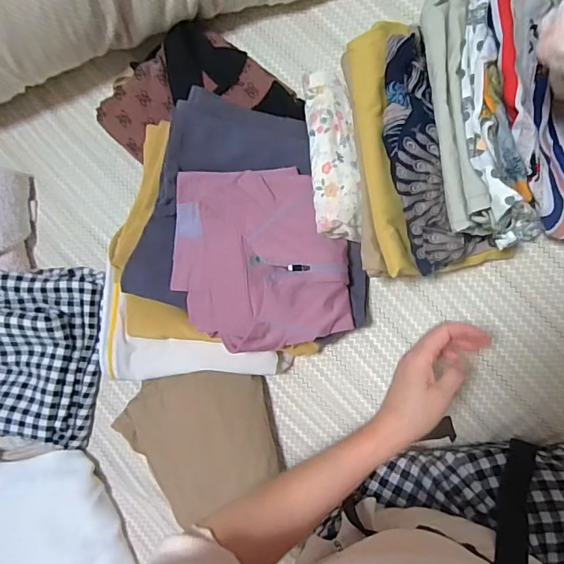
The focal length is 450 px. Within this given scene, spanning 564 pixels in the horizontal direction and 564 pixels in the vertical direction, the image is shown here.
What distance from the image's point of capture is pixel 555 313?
49.7cm

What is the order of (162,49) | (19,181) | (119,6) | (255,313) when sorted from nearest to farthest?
(255,313) → (119,6) → (162,49) → (19,181)

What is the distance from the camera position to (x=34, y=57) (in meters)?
0.602

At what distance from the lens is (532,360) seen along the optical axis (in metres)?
0.501

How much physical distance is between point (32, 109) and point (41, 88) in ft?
0.110

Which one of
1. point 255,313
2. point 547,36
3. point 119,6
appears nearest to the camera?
point 547,36

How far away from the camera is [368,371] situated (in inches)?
22.04

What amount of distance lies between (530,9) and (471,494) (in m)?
0.505

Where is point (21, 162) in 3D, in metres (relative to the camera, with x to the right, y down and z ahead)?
(-0.374, -0.170, 0.732)

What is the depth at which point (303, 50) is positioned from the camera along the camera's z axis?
24.46 inches

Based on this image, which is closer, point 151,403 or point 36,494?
point 151,403

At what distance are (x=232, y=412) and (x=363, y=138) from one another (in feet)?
1.140

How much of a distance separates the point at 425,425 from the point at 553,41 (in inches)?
13.16

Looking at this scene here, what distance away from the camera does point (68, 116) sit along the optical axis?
2.343ft

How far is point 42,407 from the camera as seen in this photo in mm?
625

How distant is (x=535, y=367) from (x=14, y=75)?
738 millimetres

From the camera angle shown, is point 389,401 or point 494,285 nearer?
point 389,401

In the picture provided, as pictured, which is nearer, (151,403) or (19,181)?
(151,403)

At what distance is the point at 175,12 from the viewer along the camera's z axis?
58.6 cm

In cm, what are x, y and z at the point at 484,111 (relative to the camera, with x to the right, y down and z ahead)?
(18.9, -15.6, 40.3)

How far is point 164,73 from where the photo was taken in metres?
0.626

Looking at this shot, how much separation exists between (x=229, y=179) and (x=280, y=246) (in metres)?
0.101

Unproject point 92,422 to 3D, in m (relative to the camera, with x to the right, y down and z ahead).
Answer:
(-0.260, 0.200, 0.653)
